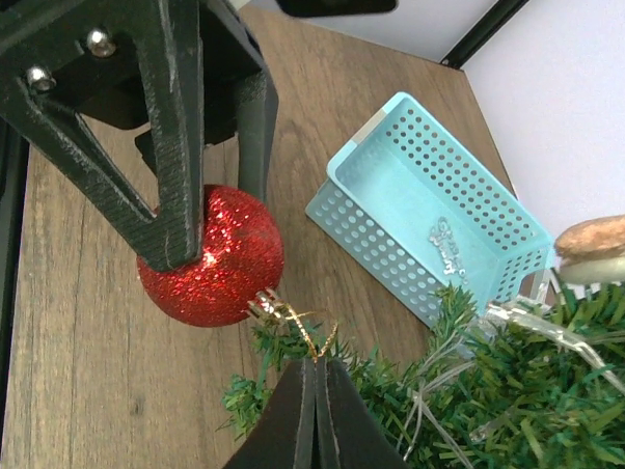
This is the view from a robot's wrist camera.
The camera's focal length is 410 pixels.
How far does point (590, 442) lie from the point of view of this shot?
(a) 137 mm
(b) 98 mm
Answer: b
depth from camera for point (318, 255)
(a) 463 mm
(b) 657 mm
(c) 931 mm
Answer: a
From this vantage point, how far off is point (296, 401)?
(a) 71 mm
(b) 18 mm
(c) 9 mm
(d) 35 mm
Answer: a
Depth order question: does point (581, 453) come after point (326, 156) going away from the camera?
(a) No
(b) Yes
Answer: a
